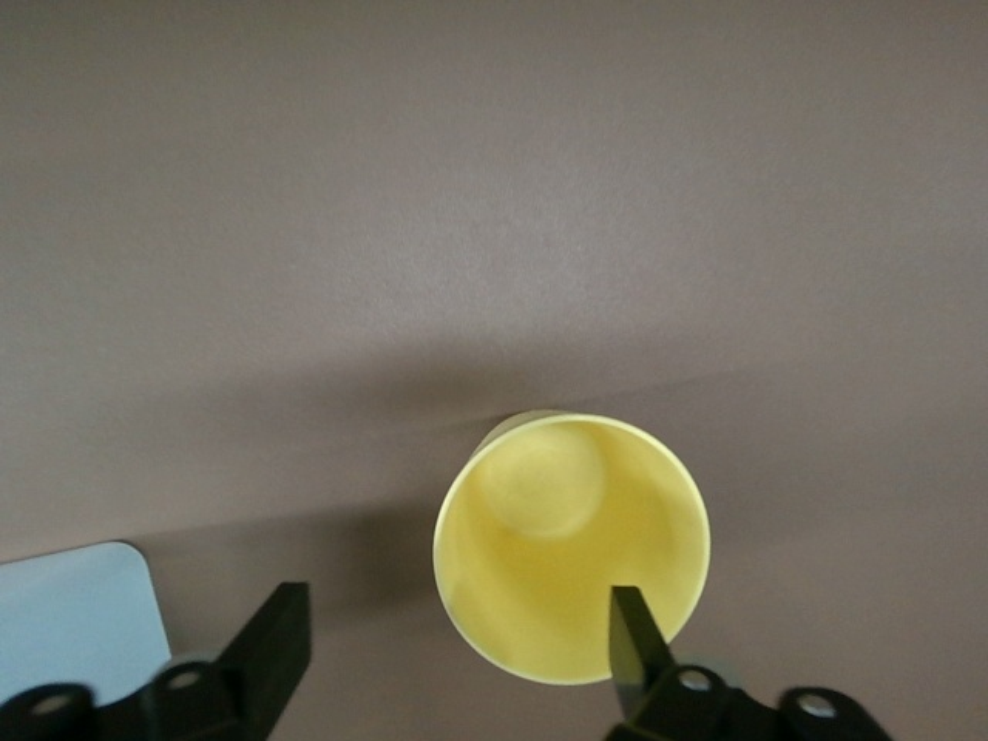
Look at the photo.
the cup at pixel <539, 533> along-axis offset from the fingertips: 8.7 cm
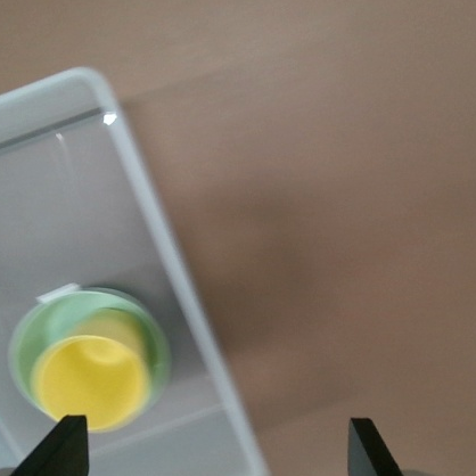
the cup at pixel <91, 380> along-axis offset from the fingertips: 17.8 cm
